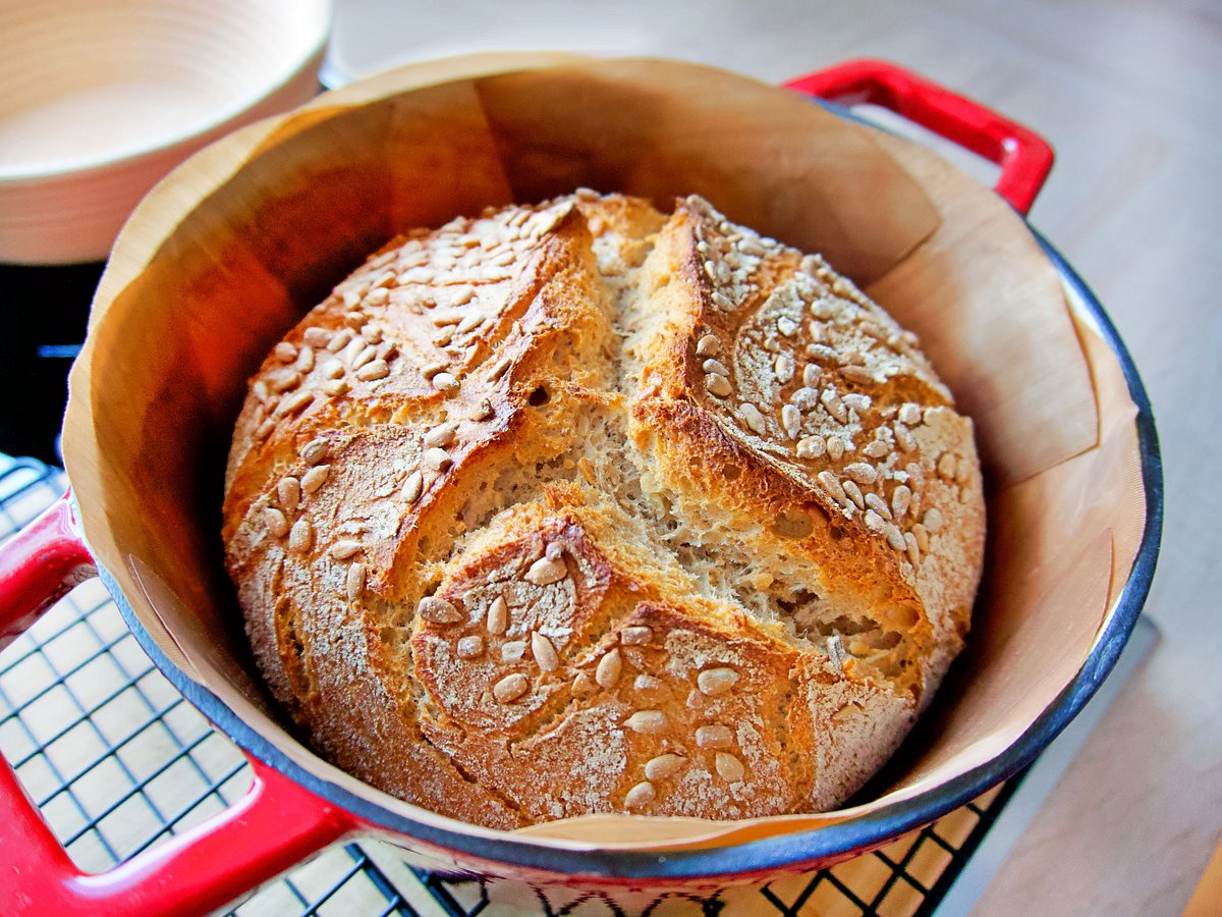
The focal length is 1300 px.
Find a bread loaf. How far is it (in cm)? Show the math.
Location: (603, 521)
Edges: (230, 496), (982, 545)
Size in pixels = √((982 - 230)² + (545 - 496)²) = 754 px
Real size ≈ 18.0 cm
Distance from the camera = focal length · real size / size in pixels = 1300 · 18.0 / 754 = 31.0 cm
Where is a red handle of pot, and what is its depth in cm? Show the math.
Location: (942, 121)
Edges: (790, 79), (1050, 170)
Size in pixels = √((1050 - 790)² + (170 - 79)²) = 275 px
Real size ≈ 8.3 cm
Distance from the camera = focal length · real size / size in pixels = 1300 · 8.3 / 275 = 39.2 cm
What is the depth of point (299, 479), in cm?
32.3
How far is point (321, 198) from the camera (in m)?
0.374
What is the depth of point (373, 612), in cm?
30.4
